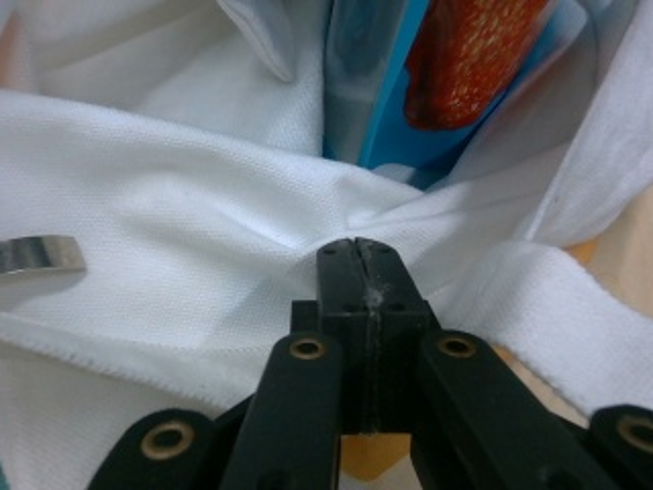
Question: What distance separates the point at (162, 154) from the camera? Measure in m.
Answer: Somewhere near 0.121 meters.

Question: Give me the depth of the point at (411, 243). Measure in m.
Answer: Looks like 0.130 meters.

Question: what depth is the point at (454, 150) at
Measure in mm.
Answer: Depth: 151 millimeters.

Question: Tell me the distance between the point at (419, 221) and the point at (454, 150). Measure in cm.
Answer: They're about 3.5 centimeters apart.

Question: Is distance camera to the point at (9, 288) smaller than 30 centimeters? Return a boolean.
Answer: True

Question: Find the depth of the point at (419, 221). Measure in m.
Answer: Its depth is about 0.133 meters.

